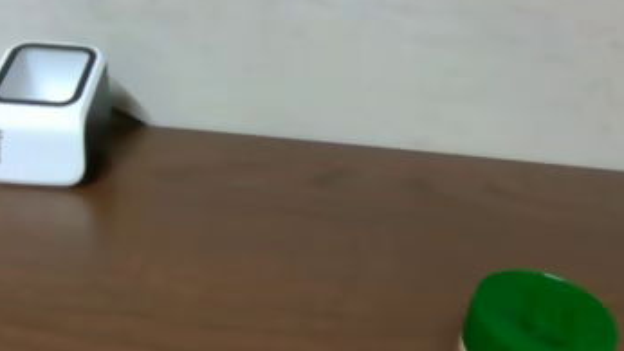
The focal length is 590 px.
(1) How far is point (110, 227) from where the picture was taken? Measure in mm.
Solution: 449 millimeters.
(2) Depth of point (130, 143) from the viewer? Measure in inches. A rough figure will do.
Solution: 23 inches.
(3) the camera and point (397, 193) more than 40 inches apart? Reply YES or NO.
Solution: NO.
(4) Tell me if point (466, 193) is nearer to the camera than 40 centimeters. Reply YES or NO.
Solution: NO.
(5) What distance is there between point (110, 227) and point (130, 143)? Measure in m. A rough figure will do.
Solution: 0.16 meters.
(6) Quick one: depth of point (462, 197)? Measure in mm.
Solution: 542 millimeters.
